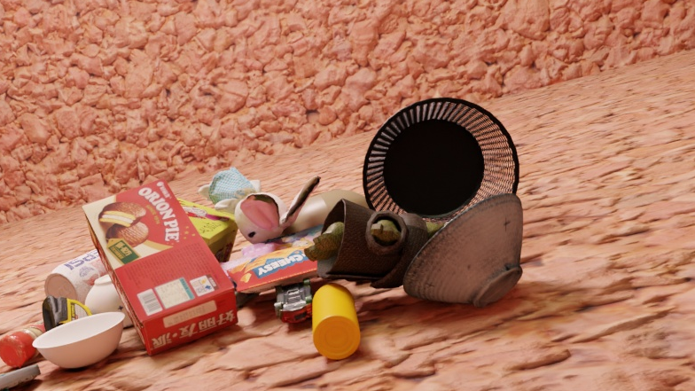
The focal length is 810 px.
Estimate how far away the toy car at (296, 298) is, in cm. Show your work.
Endpoints: (294, 283), (294, 323)
Real size ≈ 4.4 cm
Size in the image = 323 - 283 = 40 px
Distance = focal length × real size / size in the image = 810 × 4.4 / 40 = 89.1 cm
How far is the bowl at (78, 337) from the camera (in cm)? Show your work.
Endpoints: (33, 346), (124, 316)
Real size ≈ 11.2 cm
Size in the image = √((124 - 33)² + (346 - 316)²) = 96 px
Distance = focal length × real size / size in the image = 810 × 11.2 / 96 = 94.5 cm
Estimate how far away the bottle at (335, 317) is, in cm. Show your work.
Endpoints: (331, 283), (338, 360)
Real size ≈ 7.6 cm
Size in the image = √((338 - 331)² + (360 - 283)²) = 77 px
Distance = focal length × real size / size in the image = 810 × 7.6 / 77 = 79.9 cm
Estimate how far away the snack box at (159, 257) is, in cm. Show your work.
Endpoints: (128, 190), (199, 338)
Real size ≈ 19.7 cm
Size in the image = √((199 - 128)² + (338 - 190)²) = 164 px
Distance = focal length × real size / size in the image = 810 × 19.7 / 164 = 97.3 cm
